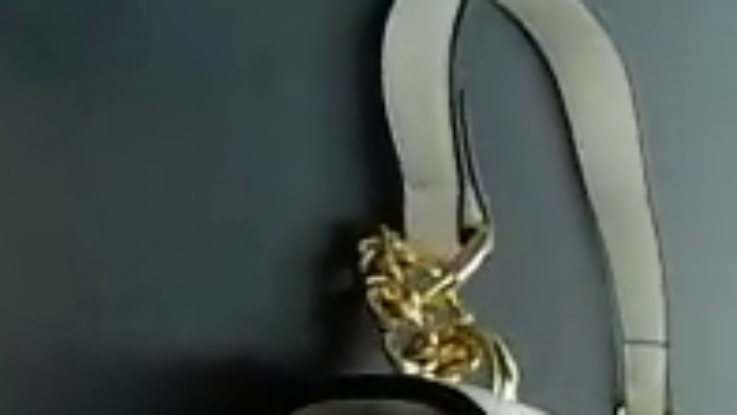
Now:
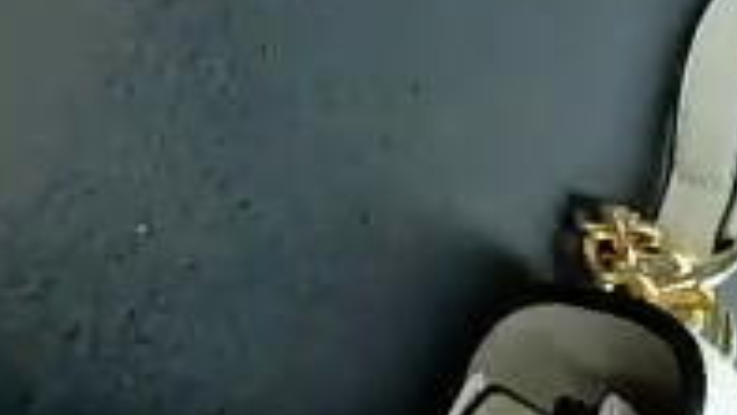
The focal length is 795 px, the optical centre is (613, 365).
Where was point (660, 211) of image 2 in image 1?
[404, 222]
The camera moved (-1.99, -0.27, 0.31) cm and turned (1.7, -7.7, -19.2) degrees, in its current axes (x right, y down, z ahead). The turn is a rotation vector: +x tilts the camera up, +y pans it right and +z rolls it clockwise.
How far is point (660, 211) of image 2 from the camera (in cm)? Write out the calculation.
Match in image 1: (404, 222)
Lens distortion: too large to triangulate
Estimated depth: about 15.2 cm
